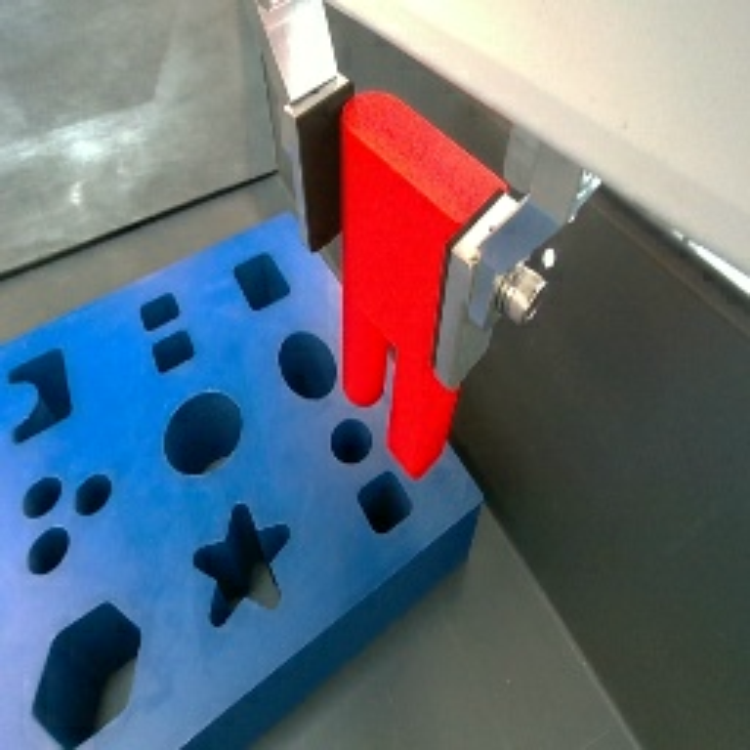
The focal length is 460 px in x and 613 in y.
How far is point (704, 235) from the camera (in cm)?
6.3
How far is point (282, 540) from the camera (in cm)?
23.2
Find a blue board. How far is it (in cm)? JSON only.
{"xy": [200, 525], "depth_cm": 22.5}
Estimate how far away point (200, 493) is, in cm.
23.4
